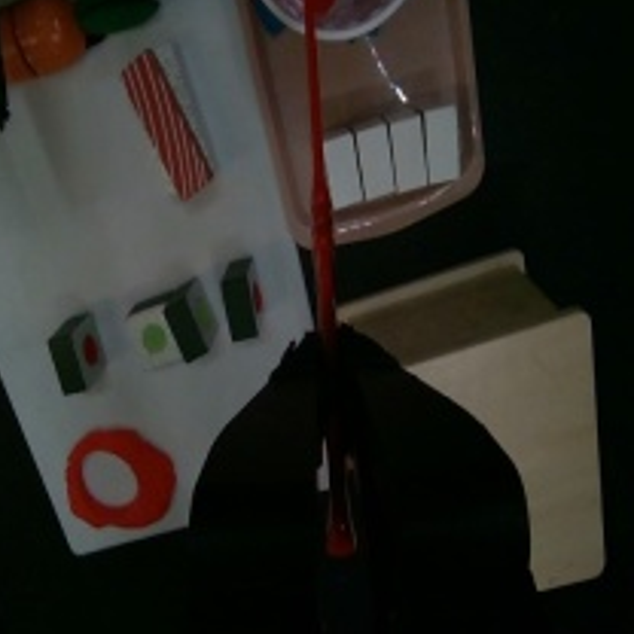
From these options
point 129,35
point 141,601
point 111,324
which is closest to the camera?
point 129,35

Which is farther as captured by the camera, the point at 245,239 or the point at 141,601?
the point at 141,601

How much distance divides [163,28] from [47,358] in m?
0.225

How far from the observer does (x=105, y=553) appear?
0.457 metres

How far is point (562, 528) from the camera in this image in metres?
0.315

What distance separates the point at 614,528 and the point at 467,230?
0.866ft

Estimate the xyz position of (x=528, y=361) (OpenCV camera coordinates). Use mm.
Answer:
(123, 19, 281)

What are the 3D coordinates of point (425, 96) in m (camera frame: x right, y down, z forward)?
(0.078, -0.120, 0.342)

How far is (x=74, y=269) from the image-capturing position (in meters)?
0.376

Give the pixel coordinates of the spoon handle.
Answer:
[321, 248]

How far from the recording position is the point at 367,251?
37.5 centimetres

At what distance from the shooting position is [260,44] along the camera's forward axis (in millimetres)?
327

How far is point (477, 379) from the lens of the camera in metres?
0.282

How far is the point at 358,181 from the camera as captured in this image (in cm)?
32.5

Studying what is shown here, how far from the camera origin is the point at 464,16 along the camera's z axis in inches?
12.64

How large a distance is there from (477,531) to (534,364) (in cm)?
23.3

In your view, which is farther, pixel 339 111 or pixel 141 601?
pixel 141 601

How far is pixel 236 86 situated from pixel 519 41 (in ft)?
0.666
